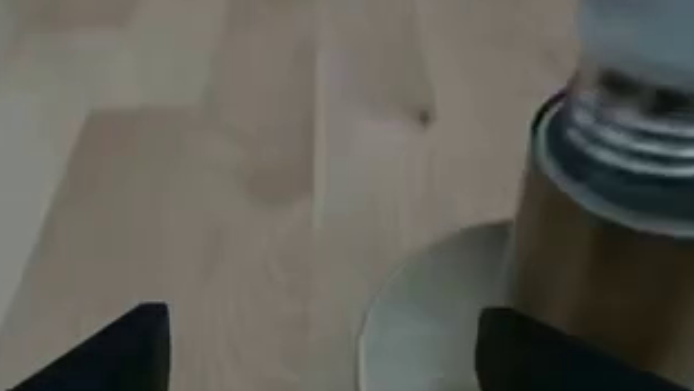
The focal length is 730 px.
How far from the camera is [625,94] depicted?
0.393 feet

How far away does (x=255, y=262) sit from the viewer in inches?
8.40

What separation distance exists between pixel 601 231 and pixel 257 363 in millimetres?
97

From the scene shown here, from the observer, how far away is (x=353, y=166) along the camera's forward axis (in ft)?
0.805

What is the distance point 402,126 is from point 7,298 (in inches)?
5.62

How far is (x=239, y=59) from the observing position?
29.7 cm

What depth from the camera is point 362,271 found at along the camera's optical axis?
0.210 meters

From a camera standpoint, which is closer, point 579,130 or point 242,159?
point 579,130

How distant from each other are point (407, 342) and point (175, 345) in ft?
0.201

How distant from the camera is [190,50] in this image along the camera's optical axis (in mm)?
304

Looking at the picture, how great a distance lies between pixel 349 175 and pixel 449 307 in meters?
0.068

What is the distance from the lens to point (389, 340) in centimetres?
18.3

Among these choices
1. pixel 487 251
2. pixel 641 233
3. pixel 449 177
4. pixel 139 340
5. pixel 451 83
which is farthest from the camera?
pixel 451 83

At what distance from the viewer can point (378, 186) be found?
237 mm

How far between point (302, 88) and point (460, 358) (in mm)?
137

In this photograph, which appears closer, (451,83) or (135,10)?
(451,83)

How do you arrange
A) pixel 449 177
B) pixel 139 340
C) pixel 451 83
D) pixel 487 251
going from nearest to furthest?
pixel 139 340
pixel 487 251
pixel 449 177
pixel 451 83

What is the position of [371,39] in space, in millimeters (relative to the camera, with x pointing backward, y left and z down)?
(-306, -9, -65)

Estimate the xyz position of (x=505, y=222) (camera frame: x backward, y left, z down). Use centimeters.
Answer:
(-21.0, -4.3, 0.8)

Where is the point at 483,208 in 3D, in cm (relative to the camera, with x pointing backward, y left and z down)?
(-23.0, -4.1, 0.4)

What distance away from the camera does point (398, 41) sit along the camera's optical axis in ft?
0.997

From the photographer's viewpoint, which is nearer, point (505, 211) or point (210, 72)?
point (505, 211)

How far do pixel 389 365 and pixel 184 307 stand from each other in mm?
61
